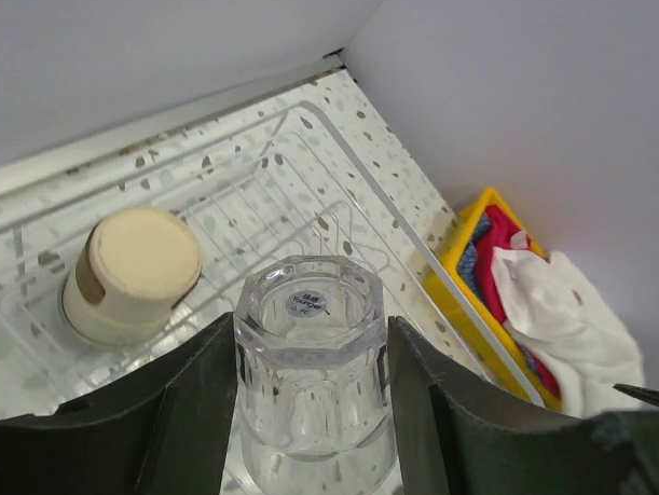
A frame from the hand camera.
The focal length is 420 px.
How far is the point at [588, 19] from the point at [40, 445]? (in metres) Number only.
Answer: 0.686
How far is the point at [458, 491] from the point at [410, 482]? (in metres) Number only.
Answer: 0.042
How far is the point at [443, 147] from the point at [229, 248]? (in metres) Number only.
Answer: 0.456
